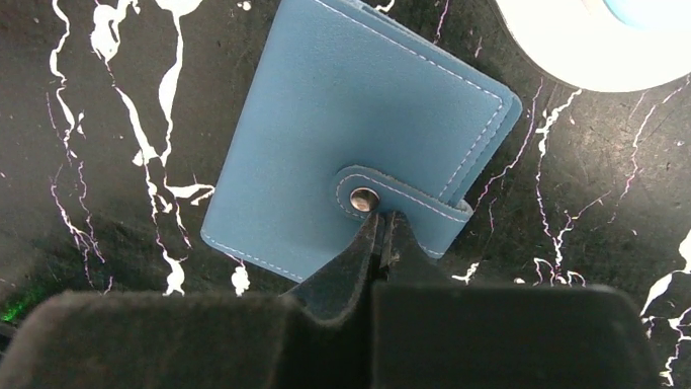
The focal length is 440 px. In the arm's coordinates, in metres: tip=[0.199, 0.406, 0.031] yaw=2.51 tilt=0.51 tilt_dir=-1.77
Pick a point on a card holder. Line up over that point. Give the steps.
Card holder: pixel (373, 114)
Spot straight below the gripper: (395, 202)
Offset right in the picture ≈ -0.003 m
Offset up in the picture ≈ 0.038 m
Picture right, in the arm's axes = (cos(yaw), sin(yaw)) = (cos(2.51), sin(2.51)) = (-0.807, 0.590)
Picture up, in the arm's axes = (-sin(yaw), cos(yaw)) = (-0.590, -0.807)
Move = offset right * picture right + offset up * picture up = -0.003 * (-0.807, 0.590) + 0.038 * (-0.590, -0.807) = (-0.020, -0.032) m
Goal = tip + move = (0.199, 0.406) + (-0.020, -0.032) = (0.179, 0.374) m
Length of the move = sqrt((-0.020)^2 + (-0.032)^2) = 0.038 m
Lined up before moving (within 0.02 m)? 0.038 >= 0.02, so no
